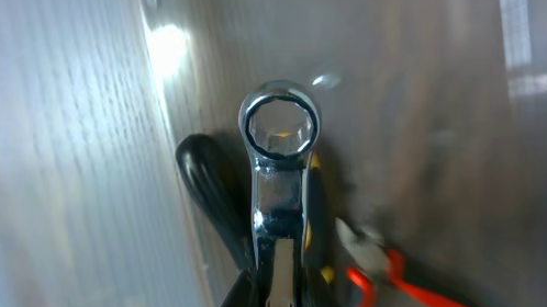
Now determine: the surface at (361,81) or the wrench seen at (279,204), which is farther from the camera? Tell me briefly.
The surface at (361,81), by depth.
Which sits further from the lens, the surface at (544,175) or the surface at (112,180)? Answer in a sentence.
My answer is the surface at (112,180).
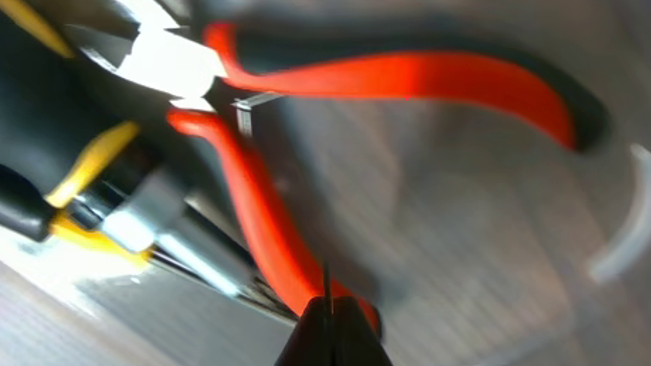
Now determine: the surface at (319,329) or the surface at (485,204), which is farther from the camera? Tell me briefly.
The surface at (485,204), by depth.
Which sits further from the lens, the surface at (356,155) or the surface at (610,353)? Answer in a sentence.
My answer is the surface at (610,353).
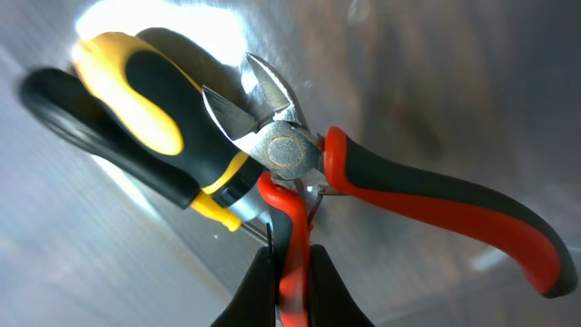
Now determine: the surface at (168,118) or the surface at (502,123), which is farther from the camera? Tell me briefly.
The surface at (502,123), by depth.
Which sits further from the lens, the steel-jawed cutters seen at (290,149) or the surface at (222,77)? Answer in a sentence.
My answer is the surface at (222,77).
